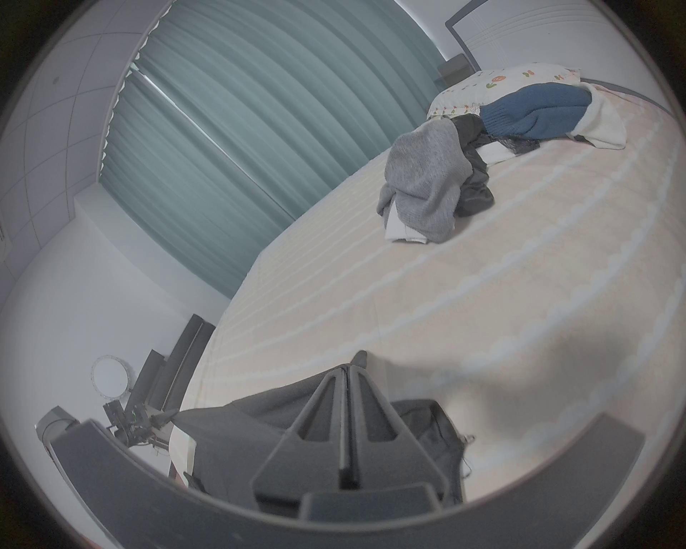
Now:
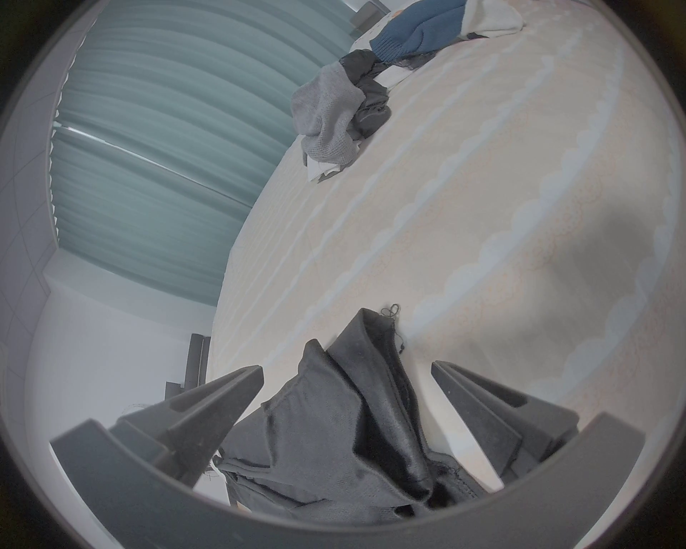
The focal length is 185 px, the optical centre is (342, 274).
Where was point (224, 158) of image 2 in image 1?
[283, 164]
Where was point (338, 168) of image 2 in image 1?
[424, 240]
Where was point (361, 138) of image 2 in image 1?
[457, 216]
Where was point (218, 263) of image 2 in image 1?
[244, 259]
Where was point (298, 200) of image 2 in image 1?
[362, 248]
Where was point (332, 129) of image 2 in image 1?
[438, 201]
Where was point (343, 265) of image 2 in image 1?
[420, 368]
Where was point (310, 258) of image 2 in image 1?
[374, 334]
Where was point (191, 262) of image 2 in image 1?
[218, 248]
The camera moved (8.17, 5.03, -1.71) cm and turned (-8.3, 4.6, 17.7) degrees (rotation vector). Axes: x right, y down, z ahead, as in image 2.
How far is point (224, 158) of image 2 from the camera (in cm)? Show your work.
In image 1: (283, 164)
Lens distortion: too large to triangulate
Estimated depth ≈ 110.8 cm
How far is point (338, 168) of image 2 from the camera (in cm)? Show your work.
In image 1: (424, 240)
Lens distortion: too large to triangulate
Estimated depth ≈ 27.0 cm
